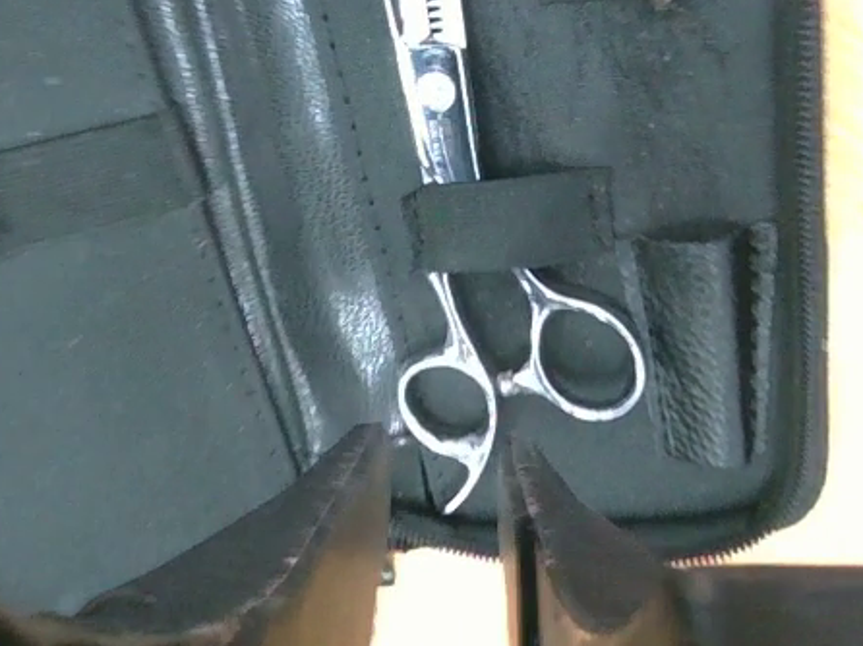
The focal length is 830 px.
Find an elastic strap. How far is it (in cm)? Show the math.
Location: (511, 217)
Endpoints: (410, 234), (612, 212)
Apparent span = √((612 − 410)² + (234 − 212)²) = 203 px
True span ≈ 4.1 cm
Depth = focal length × true span ÷ apparent span = 830 × 4.1 ÷ 203 = 16.8 cm
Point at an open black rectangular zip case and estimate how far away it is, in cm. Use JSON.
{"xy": [10, 331], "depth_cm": 16.7}
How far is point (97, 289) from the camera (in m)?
0.17
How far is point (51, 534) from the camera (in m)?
0.19
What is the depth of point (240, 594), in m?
0.07
